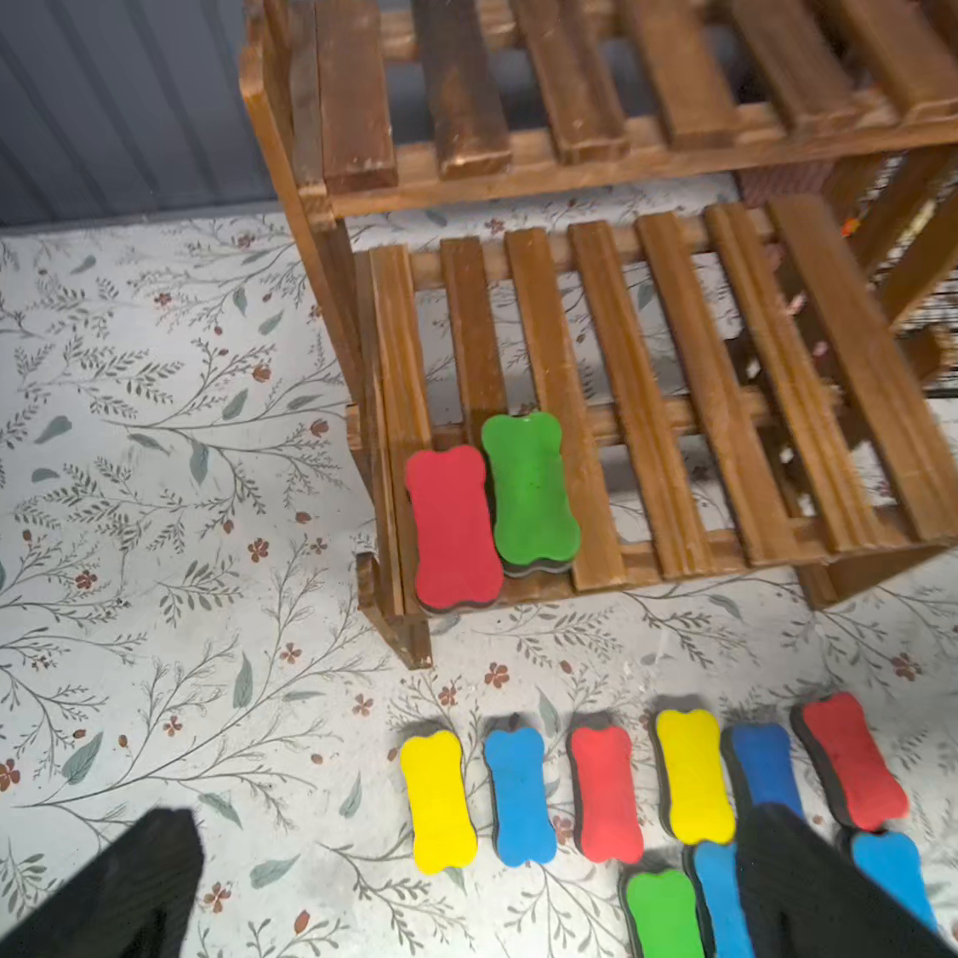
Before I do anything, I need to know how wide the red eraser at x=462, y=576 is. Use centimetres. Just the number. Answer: 3.3
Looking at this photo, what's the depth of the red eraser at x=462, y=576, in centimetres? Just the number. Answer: 24.3
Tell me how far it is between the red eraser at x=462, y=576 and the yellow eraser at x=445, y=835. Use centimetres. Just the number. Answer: 18.4
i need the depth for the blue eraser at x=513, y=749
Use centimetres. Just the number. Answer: 35.8
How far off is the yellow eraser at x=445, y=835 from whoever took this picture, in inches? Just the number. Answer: 13.4
